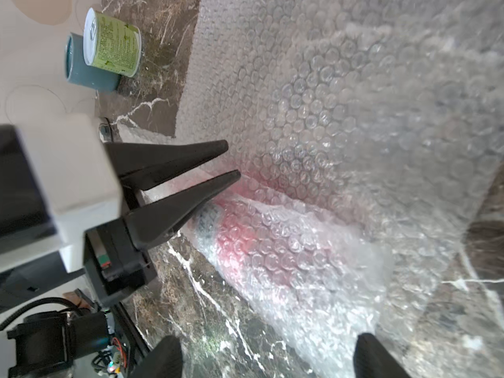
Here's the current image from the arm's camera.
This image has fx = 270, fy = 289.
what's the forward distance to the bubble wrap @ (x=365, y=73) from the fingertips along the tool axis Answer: Approx. 12.3 cm
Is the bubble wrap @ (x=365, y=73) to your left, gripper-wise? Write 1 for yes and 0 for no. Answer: 0
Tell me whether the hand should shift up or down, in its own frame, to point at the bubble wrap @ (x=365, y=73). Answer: Up
